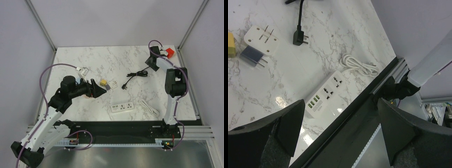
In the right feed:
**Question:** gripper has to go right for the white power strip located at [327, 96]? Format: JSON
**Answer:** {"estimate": false}

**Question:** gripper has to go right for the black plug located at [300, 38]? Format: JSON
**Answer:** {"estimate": false}

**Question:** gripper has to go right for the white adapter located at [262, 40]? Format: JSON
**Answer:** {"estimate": false}

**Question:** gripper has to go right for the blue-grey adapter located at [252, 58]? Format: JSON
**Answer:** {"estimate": false}

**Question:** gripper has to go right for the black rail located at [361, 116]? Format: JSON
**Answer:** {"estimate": true}

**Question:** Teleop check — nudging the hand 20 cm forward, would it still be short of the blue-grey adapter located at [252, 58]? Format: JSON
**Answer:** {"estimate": false}

